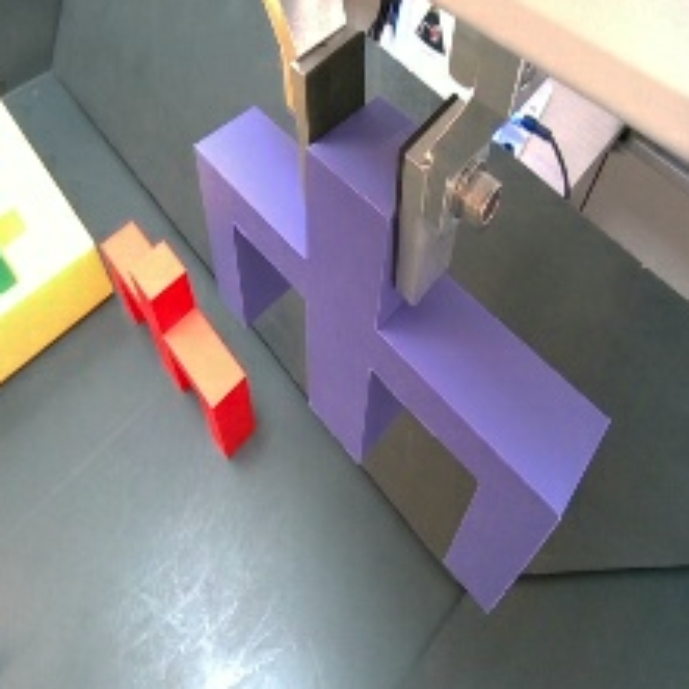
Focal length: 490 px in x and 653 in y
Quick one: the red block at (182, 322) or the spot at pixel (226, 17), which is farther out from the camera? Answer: the spot at pixel (226, 17)
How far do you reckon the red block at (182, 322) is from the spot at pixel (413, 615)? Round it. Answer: 24 centimetres
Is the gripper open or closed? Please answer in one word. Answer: Open
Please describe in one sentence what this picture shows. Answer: A metal gripper is positioned around the central post of a purple block with arms on either side, beside a smaller red block and part of a yellow and white object on a dark grey surface.
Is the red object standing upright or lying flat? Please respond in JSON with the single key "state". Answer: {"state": "upright"}
